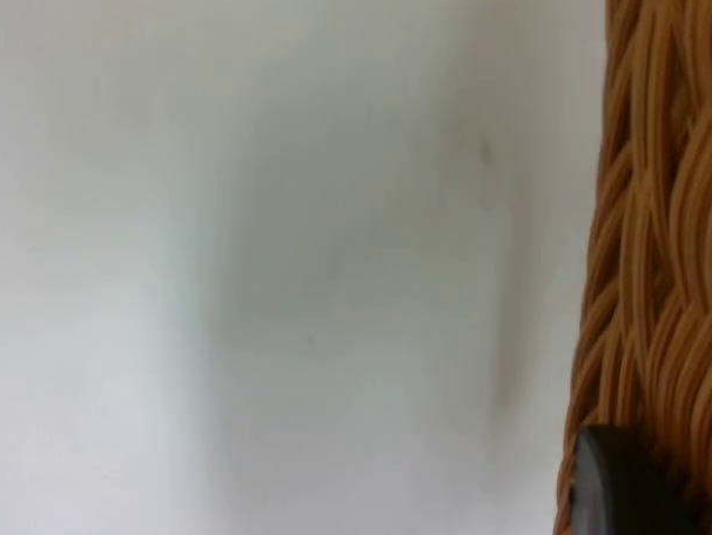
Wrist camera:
### How much further from the camera does the point at column 423, row 321 appear to be than the point at column 201, row 386? Answer in a sentence.
My estimate is 28 mm.

### Range to the point at column 440, row 350? Answer in a sentence.
It's about 219 mm away.

### For the point at column 395, row 362 and the point at column 131, row 207, whose distance to the camera is larger? Answer in a sentence.
The point at column 395, row 362 is more distant.

